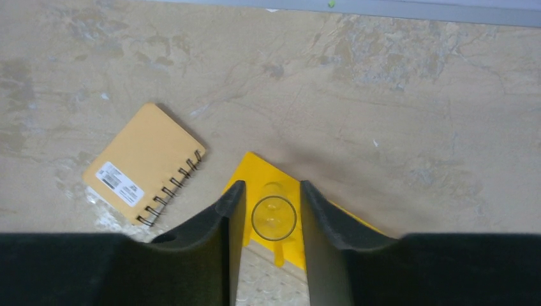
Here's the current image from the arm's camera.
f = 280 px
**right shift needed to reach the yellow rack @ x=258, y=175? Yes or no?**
No.

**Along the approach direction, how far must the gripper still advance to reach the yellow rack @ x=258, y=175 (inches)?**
Roughly 1.4 in ahead of the tips.

